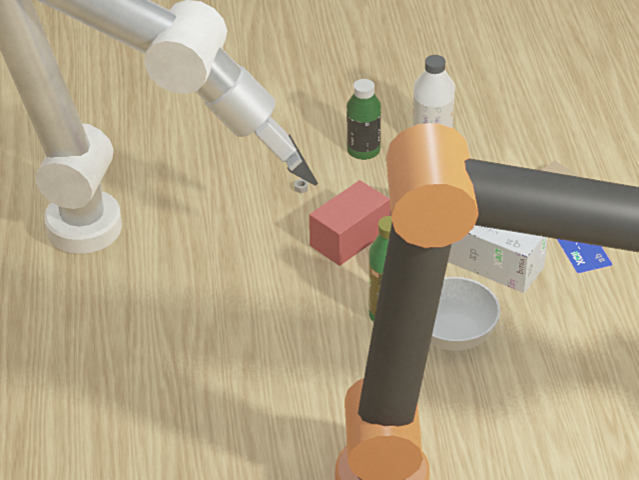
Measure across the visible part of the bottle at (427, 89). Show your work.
True span ≈ 5.8 cm
Endpoints: (413, 89), (453, 91)
Apparent span = √((453 − 413)² + (91 − 89)²) = 40 px
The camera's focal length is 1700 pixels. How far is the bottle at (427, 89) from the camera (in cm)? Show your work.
Distance = focal length × true span ÷ apparent span = 1700 × 5.8 ÷ 40 = 246.5 cm
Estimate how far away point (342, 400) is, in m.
2.203
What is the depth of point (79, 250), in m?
2.402
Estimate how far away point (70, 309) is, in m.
2.331
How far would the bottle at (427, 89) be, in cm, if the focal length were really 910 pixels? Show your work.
Distance = focal length × true span ÷ apparent span = 910 × 5.8 ÷ 40 = 131.9 cm
